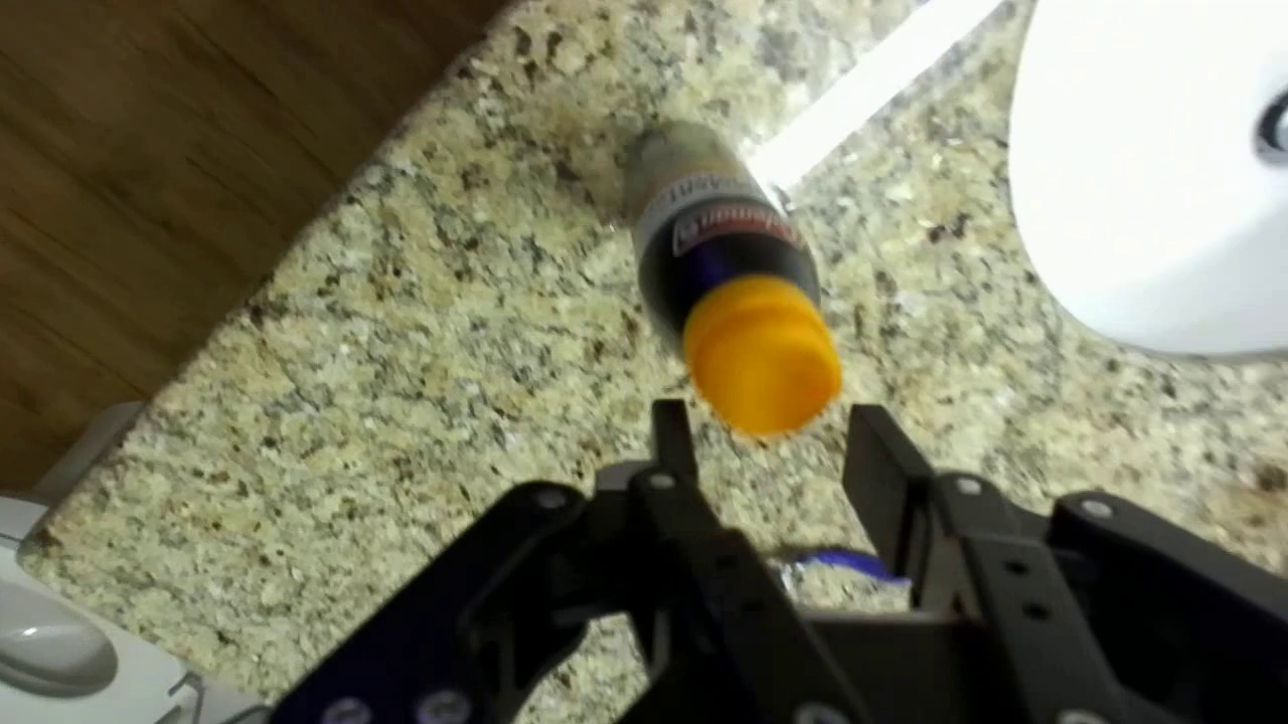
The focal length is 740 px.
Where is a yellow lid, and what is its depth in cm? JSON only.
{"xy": [762, 360], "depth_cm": 16.7}
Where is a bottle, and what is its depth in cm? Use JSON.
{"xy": [721, 254], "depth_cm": 19.5}
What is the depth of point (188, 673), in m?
1.017
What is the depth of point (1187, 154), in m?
0.344
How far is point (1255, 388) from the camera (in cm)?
40.6
